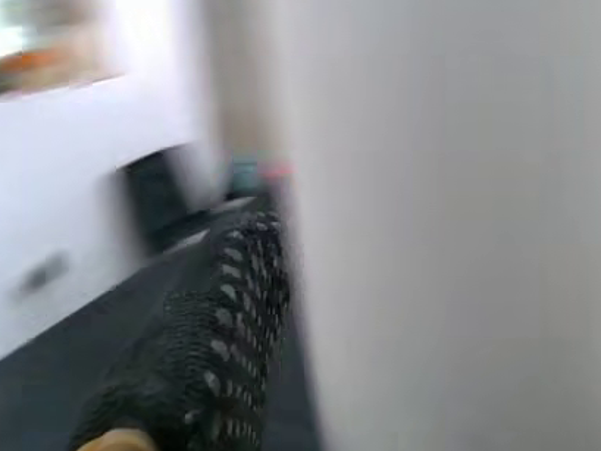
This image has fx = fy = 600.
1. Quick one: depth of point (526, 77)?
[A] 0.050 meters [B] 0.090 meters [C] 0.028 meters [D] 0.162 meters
A
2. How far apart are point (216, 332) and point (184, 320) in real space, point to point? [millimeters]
4 millimeters
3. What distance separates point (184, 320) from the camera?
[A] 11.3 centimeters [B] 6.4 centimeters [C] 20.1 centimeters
B
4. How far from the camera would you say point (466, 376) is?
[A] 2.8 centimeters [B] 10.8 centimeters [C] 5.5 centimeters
C
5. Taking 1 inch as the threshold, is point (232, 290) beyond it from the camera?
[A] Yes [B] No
A
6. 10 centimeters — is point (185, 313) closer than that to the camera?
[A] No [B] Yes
B
